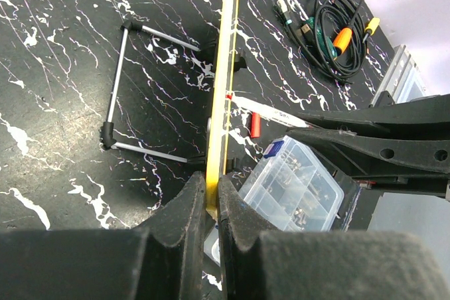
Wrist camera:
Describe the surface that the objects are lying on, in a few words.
Black marble-look surface with white veins
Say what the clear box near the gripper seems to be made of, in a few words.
Transparent plastic
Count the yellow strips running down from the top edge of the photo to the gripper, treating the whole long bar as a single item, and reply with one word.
One
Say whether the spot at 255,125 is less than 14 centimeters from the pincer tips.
nope
